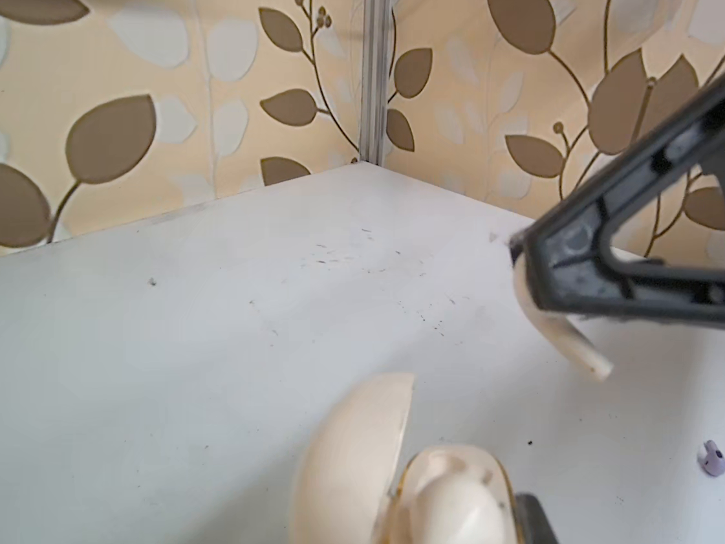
Prompt: Which one is deeper in the image, the spot at pixel <412, 185> or the spot at pixel <720, 10>? Reply in plain English.
Response: The spot at pixel <412, 185>, I'd say.

Prompt: Can you tell how far the spot at pixel <636, 205> is from the camera? Give it in inches. Reply in plain English.
Response: 2.8 inches or so.

Prompt: Depth estimate for the spot at pixel <325, 224>, please. Give it in inches. Reply in plain English.
Response: I'd estimate 23.4 inches.

Prompt: What's the z-distance of the spot at pixel <526, 180> from the camera? Give it in inches. Reply in plain English.
Response: About 27.8 inches from the camera.

Prompt: How far does the spot at pixel <14, 463> lie from the point of view of this shot? Give it in inches. Reply in plain English.
Response: That's 11.7 inches.

